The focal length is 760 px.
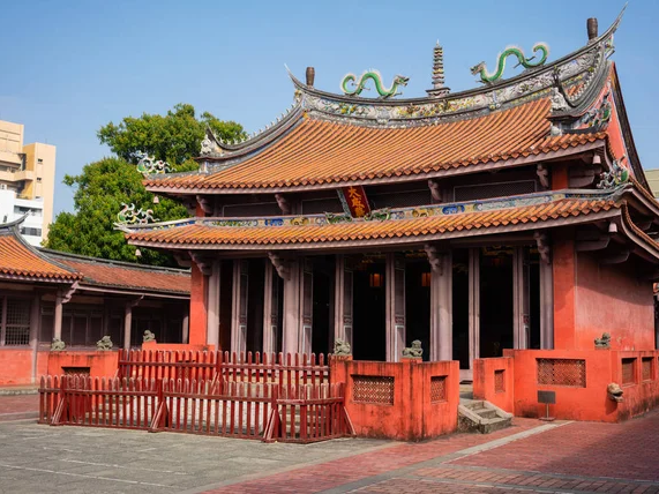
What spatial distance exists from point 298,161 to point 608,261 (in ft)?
30.9

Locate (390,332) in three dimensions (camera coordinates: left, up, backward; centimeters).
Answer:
(-151, -213, -1871)

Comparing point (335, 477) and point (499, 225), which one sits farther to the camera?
point (499, 225)

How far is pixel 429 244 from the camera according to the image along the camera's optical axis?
58.0ft

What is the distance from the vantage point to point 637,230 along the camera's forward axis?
16740 millimetres

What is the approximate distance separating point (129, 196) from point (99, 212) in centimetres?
222

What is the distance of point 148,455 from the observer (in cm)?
1030

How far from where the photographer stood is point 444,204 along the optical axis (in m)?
18.4

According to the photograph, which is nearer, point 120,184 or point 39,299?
point 39,299

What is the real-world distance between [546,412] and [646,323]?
8.88 meters

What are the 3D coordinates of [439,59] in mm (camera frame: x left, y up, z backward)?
(-3492, 5973, -24113)

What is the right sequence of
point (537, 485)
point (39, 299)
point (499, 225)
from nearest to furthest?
point (537, 485), point (499, 225), point (39, 299)

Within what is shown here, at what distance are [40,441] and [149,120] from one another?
32458 millimetres

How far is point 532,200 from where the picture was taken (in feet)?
56.2

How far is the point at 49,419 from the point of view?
1381cm

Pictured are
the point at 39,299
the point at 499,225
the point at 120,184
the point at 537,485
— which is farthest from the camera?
the point at 120,184

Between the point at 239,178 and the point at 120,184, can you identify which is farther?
the point at 120,184

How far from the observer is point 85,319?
27.3 metres

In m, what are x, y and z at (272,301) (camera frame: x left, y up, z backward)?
(1.55, -1.50, -20.66)

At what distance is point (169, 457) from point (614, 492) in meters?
5.58

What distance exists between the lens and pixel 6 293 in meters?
23.1

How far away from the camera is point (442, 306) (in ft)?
58.8

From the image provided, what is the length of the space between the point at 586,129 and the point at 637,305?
710 cm
